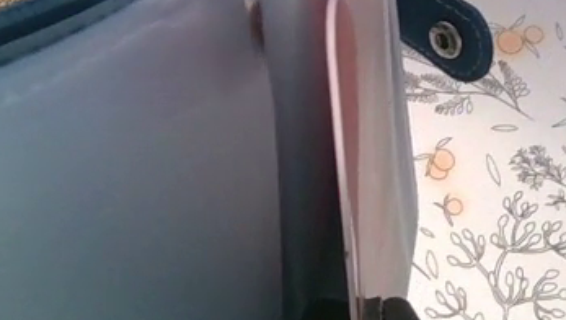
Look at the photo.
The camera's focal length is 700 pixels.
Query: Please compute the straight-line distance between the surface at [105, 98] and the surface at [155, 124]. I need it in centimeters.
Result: 0.7 cm
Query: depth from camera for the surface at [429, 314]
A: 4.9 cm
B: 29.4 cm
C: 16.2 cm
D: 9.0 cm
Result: B
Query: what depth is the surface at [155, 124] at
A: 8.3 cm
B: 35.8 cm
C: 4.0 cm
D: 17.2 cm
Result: A
